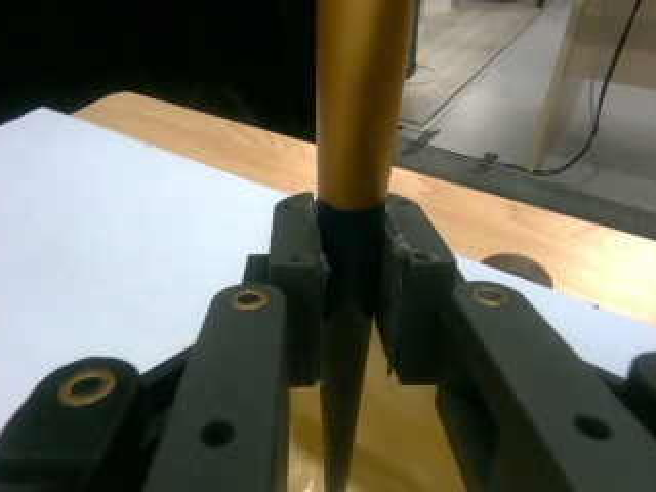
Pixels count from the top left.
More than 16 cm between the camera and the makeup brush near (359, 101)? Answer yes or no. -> no
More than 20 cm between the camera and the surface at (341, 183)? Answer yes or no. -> no
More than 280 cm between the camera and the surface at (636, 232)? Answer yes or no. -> no
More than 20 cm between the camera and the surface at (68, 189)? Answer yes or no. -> yes
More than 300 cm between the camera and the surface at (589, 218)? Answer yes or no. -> no
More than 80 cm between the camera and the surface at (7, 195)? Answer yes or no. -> no
